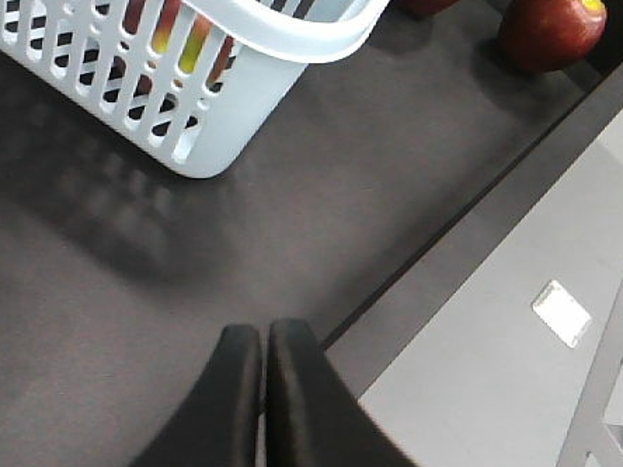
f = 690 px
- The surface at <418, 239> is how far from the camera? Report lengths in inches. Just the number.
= 18
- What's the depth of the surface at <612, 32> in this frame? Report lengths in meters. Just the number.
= 0.65
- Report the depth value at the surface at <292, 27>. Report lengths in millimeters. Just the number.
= 281
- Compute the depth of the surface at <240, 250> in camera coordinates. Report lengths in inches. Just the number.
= 16
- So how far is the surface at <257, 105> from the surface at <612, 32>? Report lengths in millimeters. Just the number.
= 444
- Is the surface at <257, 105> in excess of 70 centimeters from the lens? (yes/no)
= no
